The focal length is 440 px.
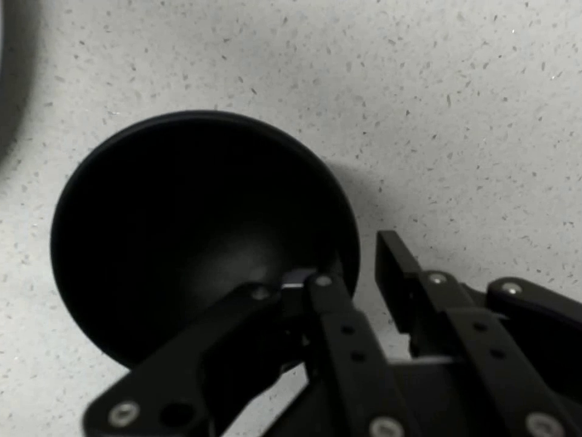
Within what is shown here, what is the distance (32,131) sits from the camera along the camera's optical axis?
0.701 ft

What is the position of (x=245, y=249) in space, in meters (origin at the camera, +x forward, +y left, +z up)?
(0.204, 0.021, -0.014)

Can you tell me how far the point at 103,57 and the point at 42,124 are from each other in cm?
4.6

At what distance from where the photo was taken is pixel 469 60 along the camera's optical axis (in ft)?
0.730

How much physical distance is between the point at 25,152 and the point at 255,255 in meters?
0.127

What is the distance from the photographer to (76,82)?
209 millimetres

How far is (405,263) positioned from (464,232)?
128 millimetres

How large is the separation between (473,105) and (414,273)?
13.5cm

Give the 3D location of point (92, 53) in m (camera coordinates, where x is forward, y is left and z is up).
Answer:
(0.205, 0.094, 0.078)

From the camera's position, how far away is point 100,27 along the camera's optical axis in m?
0.202

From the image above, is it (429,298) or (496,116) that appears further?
(496,116)

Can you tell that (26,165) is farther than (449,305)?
Yes

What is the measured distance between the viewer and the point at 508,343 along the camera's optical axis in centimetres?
9.1

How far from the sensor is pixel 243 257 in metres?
0.206

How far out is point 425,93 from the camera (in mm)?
226

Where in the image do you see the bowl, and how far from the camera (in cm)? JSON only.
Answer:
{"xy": [145, 207], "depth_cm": 18.6}

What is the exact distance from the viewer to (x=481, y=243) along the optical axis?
0.254 metres

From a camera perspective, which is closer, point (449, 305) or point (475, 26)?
point (449, 305)
